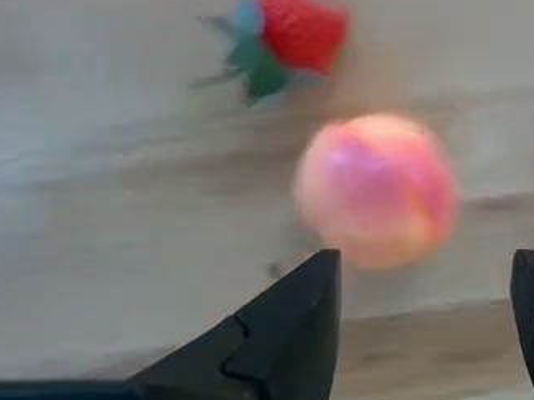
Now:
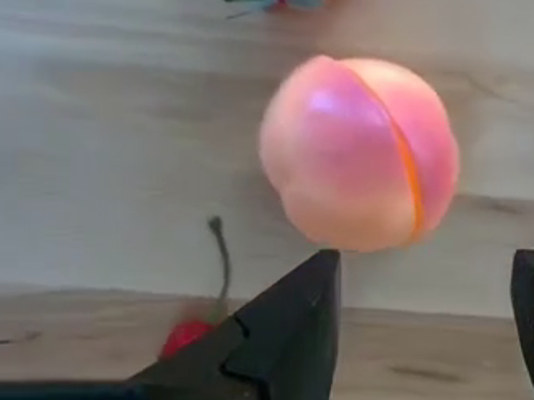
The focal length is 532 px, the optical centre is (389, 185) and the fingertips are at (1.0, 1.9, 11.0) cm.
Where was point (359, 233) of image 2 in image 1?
[386, 254]
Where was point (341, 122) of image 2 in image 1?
[354, 173]
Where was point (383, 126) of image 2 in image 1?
[386, 170]
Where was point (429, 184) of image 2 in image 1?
[433, 206]
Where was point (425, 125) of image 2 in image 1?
[419, 161]
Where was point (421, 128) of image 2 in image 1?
[417, 164]
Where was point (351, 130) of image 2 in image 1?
[363, 177]
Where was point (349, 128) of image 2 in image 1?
[361, 176]
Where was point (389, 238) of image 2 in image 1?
[410, 253]
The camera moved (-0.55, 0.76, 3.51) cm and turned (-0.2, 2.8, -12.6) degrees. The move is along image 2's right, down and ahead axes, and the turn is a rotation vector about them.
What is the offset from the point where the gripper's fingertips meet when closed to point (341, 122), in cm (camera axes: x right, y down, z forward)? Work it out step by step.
Match in image 1: (354, 173)
Lens distortion: small
Corrected for the turn = (354, 173) rotated by (0.2, -2.8, 12.6) degrees = (332, 161)
Disparity in y = 161 - 122 = 39 px
Pixels from centre = 161 - 185 = -24 px
Depth = (focal length · move down - pixels from centre · move ahead) / disparity = (532 · 0.76 - (-24) · 3.51) / 39 = (404.32 - (-84.24)) / 39 = 488.56 / 39 = 12.5 cm
Right of the camera = (x - centre x) · depth / focal length = (341 - 389) · 12.5 / 532 = -1.1 cm
Down from the camera = (y - centre y) · depth / focal length = (122 - 185) · 12.5 / 532 = -1.5 cm
From the fingertips = (right, down, depth) - fingertips = (-1.1, -1.5, 12.5) - (1.0, 1.9, 11.0) = (-2.1, -3.4, 1.5) cm
Between the fingers? no
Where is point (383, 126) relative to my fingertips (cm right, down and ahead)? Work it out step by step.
Match in image 1: (386, 170)
Lens distortion: small
Corrected for the turn = (386, 170) rotated by (0.2, -2.8, 12.6) degrees = (364, 165)
Disparity in y = 165 - 126 = 39 px
Pixels from centre = 165 - 185 = -20 px
Depth = (focal length · move down - pixels from centre · move ahead) / disparity = (532 · 0.76 - (-20) · 3.51) / 39 = (404.32 - (-70.2)) / 39 = 474.52 / 39 = 12.2 cm
Right of the camera = (x - centre x) · depth / focal length = (383 - 389) · 12.2 / 532 = -0.1 cm
Down from the camera = (y - centre y) · depth / focal length = (126 - 185) · 12.2 / 532 = -1.4 cm
From the fingertips = (right, down, depth) - fingertips = (-0.1, -1.4, 12.2) - (1.0, 1.9, 11.0) = (-1.1, -3.3, 1.2) cm
Between the fingers? no
